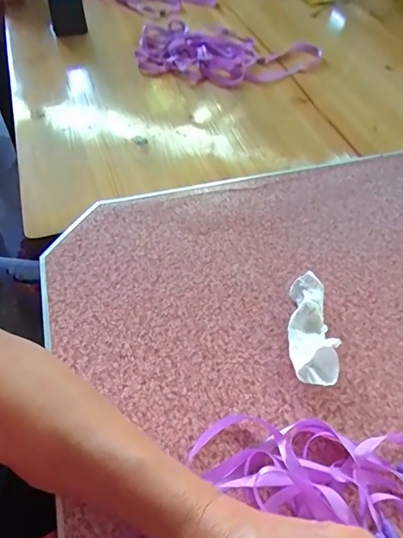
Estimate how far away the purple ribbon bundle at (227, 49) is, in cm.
71.0
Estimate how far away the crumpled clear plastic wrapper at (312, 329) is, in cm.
37.5
